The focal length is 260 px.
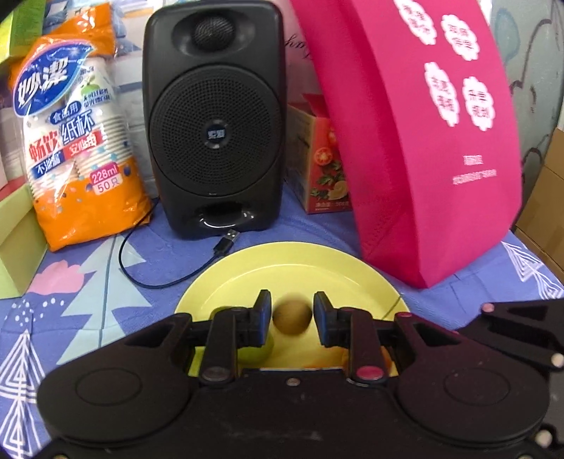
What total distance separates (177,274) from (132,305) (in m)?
0.053

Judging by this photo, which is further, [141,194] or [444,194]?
[141,194]

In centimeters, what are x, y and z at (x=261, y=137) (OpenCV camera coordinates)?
(-2.6, -8.2, 21.7)

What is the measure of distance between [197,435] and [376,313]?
0.188m

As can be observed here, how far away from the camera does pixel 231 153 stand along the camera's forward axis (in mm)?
217

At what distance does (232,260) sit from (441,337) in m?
0.176

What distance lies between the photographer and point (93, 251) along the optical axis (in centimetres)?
22.8

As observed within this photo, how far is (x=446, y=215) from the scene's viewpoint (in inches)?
8.25

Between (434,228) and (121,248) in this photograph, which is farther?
(121,248)

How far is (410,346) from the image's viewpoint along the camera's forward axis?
0.071 metres

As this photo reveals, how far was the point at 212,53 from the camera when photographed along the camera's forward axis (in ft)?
0.552

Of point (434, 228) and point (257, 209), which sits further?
point (257, 209)

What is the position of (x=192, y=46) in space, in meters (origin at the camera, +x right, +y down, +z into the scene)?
(-0.079, -0.149, 0.161)

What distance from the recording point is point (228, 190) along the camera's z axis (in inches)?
9.23

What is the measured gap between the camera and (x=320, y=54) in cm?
20.9

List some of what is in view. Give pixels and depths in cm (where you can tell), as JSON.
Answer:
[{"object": "yellow plate", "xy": [300, 261], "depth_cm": 23.4}, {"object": "small red carton", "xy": [324, 166], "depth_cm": 27.2}, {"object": "green box", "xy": [14, 247]}, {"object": "loose USB cable", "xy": [226, 244]}, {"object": "green fruit", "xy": [261, 351]}, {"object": "magenta bag", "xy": [423, 141], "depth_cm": 18.6}]

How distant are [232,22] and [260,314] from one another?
215 millimetres

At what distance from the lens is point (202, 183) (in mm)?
223
